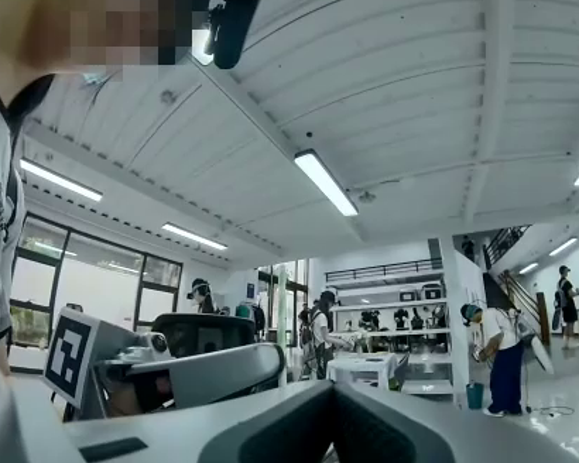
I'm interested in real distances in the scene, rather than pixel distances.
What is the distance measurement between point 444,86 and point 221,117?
1666 millimetres

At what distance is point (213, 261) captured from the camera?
179.20 inches

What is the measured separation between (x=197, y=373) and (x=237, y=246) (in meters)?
3.98

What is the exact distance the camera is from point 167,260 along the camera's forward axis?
4.20 m

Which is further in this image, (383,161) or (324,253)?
(324,253)

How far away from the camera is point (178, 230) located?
291.9 cm

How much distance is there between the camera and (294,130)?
1761mm

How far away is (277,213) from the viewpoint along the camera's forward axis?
2976 millimetres

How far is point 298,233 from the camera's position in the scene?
3.50m

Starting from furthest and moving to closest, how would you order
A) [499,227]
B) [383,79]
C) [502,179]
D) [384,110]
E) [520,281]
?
1. [520,281]
2. [499,227]
3. [502,179]
4. [384,110]
5. [383,79]

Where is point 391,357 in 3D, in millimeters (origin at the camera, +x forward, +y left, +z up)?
(1544, -895, -1130)

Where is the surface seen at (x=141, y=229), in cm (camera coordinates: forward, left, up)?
(358.8, 261.0, 11.6)

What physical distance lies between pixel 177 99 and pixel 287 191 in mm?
1419

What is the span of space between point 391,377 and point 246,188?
2.44 meters

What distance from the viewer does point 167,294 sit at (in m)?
4.01

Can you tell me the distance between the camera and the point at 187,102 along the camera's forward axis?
1.53 metres

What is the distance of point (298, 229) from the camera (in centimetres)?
335.9

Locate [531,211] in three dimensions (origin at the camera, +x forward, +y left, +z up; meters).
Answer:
(1.821, -3.249, 0.476)

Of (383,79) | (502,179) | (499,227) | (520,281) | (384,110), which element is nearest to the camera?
(383,79)

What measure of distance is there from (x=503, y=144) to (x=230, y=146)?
2.51 m

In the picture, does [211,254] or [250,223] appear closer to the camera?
[250,223]

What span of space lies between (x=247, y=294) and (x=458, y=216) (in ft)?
15.34

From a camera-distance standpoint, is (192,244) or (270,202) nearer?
(270,202)
